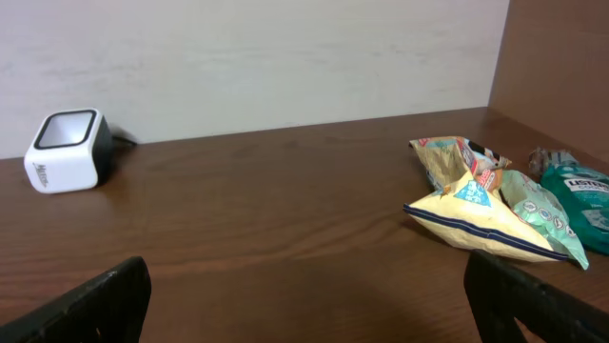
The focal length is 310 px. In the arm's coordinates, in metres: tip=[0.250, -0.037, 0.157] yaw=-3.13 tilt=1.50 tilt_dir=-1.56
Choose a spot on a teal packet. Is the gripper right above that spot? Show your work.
Teal packet: pixel (534, 204)
Going straight down, the gripper lands: below the picture
Offset right in the picture ≈ 0.230 m
Offset up in the picture ≈ 0.193 m
Picture right, in the arm's axes = (cos(yaw), sin(yaw)) = (cos(-3.13), sin(-3.13)) = (-1.000, -0.012)
Picture up, in the arm's axes = (-sin(yaw), cos(yaw)) = (0.012, -1.000)
Move = offset right * picture right + offset up * picture up = 0.230 * (-1.000, -0.012) + 0.193 * (0.012, -1.000) = (-0.228, -0.196) m
Target = tip + move = (0.250, -0.037) + (-0.228, -0.196) = (0.022, -0.233) m
Length of the move = sqrt((-0.228)^2 + (-0.196)^2) = 0.301 m
Lined up (within 0.02 m)? 0.301 >= 0.02, so no
